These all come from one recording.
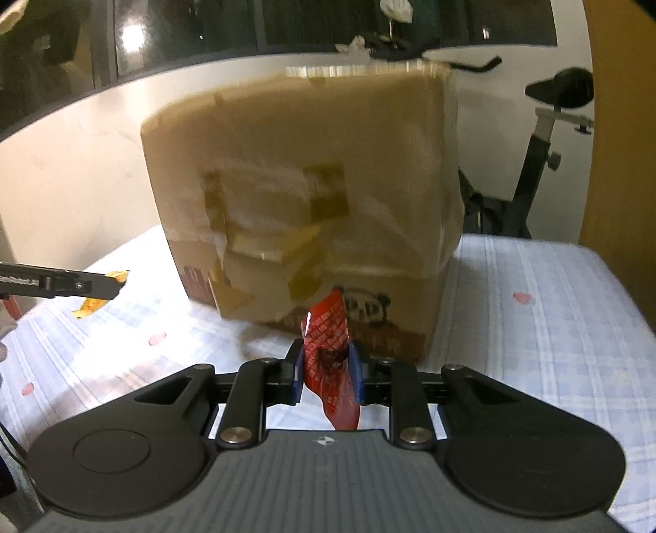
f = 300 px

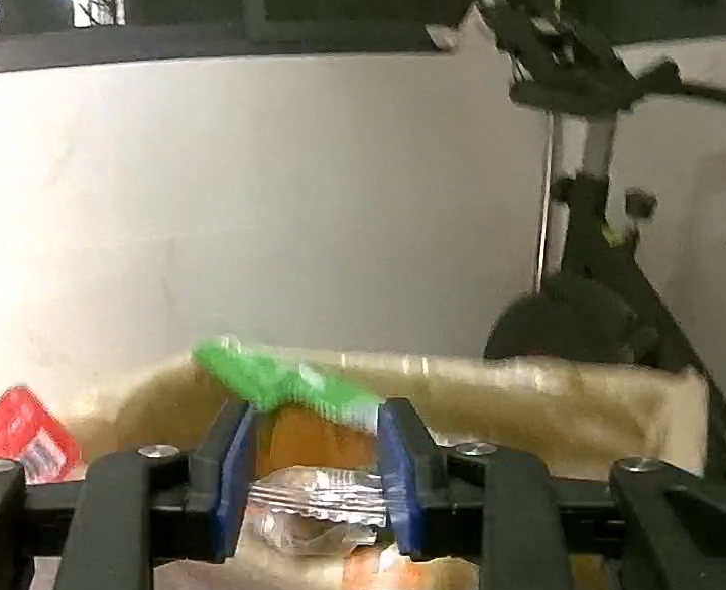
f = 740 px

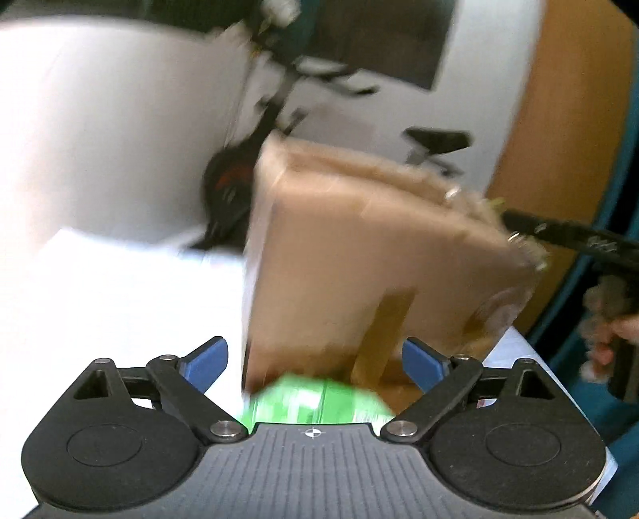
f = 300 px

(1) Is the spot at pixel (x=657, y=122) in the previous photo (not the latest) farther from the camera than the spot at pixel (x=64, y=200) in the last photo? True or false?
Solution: True
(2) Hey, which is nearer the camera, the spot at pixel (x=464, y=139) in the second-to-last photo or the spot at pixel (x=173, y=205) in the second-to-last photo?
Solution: spot at pixel (x=173, y=205) in the second-to-last photo
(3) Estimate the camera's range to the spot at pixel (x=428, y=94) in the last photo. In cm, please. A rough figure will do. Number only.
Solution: 104
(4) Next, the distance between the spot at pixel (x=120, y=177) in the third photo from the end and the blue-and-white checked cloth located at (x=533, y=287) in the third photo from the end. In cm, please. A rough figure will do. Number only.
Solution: 126
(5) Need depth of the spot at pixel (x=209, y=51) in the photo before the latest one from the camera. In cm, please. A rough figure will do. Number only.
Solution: 130
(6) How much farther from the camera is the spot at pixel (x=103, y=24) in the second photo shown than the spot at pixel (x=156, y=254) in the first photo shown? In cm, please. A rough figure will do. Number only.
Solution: 77
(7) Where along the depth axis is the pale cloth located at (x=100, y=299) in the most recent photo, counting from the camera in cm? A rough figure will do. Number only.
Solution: 33
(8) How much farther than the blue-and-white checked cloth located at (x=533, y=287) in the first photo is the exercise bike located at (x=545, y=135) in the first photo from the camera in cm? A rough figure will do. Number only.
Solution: 33
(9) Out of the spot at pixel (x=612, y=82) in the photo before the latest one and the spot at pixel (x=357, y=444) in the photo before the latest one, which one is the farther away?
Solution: spot at pixel (x=612, y=82) in the photo before the latest one
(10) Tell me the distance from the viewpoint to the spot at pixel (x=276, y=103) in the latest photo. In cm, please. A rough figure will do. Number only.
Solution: 103
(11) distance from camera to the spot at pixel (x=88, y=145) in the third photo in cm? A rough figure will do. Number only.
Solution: 71
